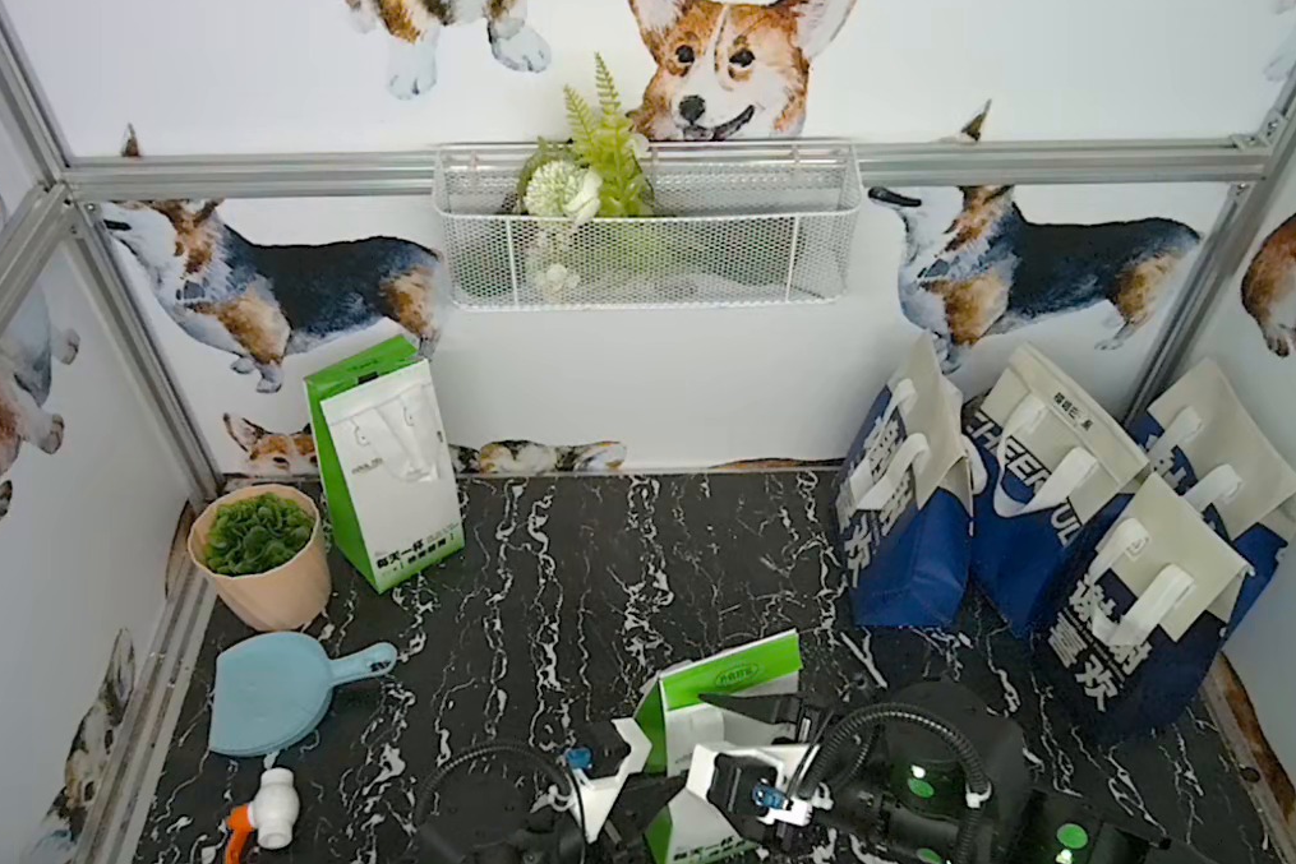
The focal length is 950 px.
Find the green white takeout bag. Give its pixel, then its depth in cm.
(381, 438), 97.0 cm
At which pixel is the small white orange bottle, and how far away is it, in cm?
(273, 816), 91.0 cm
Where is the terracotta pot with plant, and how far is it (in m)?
(262, 545), 1.036 m
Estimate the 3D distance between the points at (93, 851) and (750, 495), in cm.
83.9
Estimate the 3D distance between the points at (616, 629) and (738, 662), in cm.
35.6
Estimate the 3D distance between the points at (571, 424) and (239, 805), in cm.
60.2
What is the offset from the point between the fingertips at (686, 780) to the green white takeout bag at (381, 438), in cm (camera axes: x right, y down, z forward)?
-29.9, -30.5, 18.3
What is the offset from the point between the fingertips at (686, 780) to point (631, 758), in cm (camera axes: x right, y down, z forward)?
-4.6, -3.9, -10.2
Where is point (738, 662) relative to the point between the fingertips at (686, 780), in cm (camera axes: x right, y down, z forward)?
3.7, -10.2, -4.8
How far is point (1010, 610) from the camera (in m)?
1.073
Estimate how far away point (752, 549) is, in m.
1.173
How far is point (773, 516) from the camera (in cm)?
120.4
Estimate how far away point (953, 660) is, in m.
1.060
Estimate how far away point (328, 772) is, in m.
0.974
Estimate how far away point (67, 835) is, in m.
0.956
